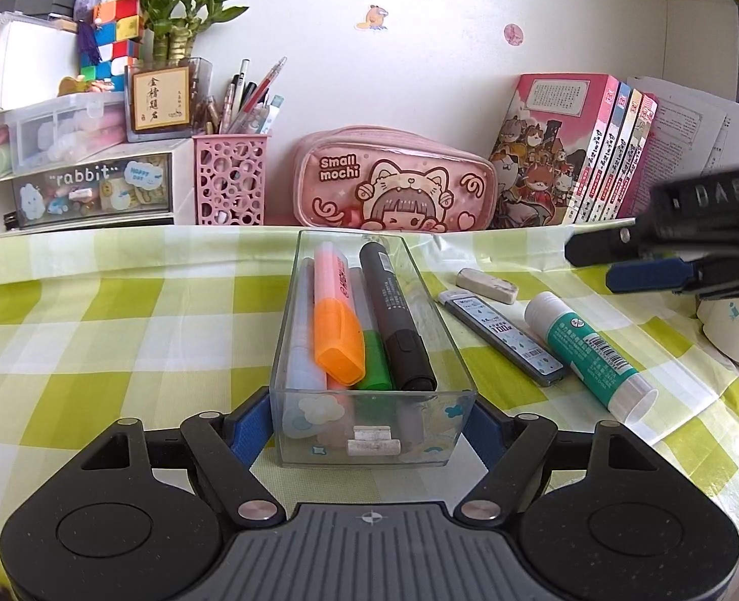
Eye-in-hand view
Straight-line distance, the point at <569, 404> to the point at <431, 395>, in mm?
about 118 millimeters
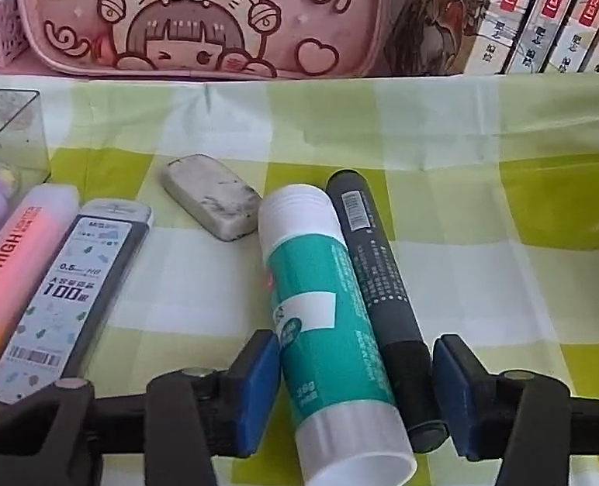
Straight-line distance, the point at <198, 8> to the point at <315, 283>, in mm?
about 205 millimeters
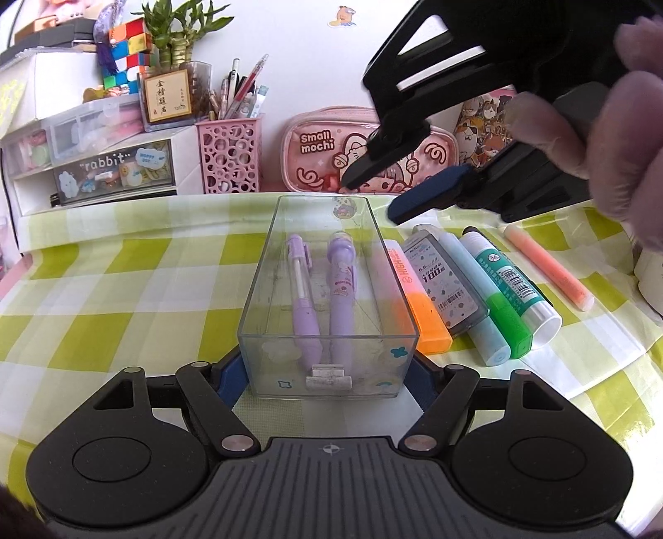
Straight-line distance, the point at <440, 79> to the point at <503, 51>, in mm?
about 28 millimeters
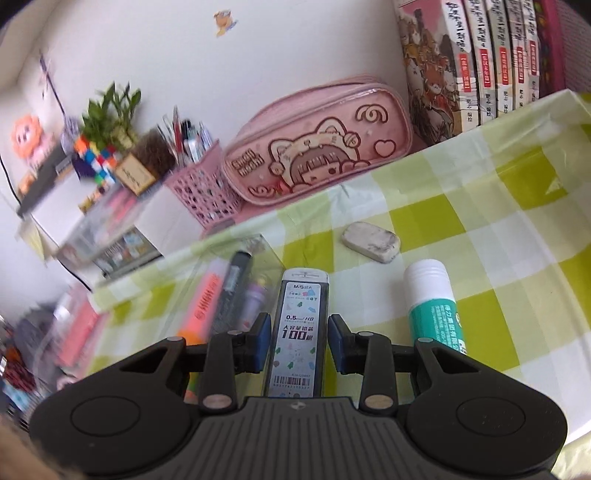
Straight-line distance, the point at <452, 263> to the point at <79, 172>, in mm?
about 505 millimeters
